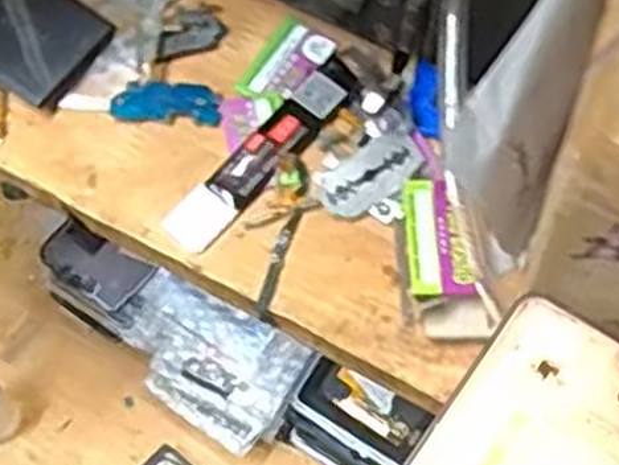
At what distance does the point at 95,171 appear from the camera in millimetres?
407

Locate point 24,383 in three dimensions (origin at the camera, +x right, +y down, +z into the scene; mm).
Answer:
(-217, 115, 770)

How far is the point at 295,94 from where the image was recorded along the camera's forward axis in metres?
0.416

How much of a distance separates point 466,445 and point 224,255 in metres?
0.158

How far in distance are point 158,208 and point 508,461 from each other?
7.51 inches

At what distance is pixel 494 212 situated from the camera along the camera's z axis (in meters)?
0.337

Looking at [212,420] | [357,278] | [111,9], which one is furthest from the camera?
[212,420]

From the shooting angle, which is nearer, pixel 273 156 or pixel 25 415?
pixel 273 156

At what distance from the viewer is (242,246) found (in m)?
0.393

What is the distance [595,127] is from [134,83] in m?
0.226

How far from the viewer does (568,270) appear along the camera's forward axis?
0.295 metres

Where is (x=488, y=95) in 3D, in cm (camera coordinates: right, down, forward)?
(5.5, -4.2, 32.2)

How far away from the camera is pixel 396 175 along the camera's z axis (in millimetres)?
398

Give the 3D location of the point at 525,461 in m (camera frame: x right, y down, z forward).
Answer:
(0.054, 0.057, 0.256)

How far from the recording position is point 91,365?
777mm

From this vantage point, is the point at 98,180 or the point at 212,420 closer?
the point at 98,180

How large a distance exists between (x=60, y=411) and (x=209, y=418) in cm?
12.6

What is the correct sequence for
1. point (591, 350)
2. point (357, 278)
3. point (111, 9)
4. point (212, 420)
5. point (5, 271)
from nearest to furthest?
point (591, 350) → point (357, 278) → point (111, 9) → point (212, 420) → point (5, 271)

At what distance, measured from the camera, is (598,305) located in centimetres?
30.4

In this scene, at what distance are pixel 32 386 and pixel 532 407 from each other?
1.900 ft

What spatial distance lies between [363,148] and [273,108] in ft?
0.134

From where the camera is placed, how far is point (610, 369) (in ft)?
0.858
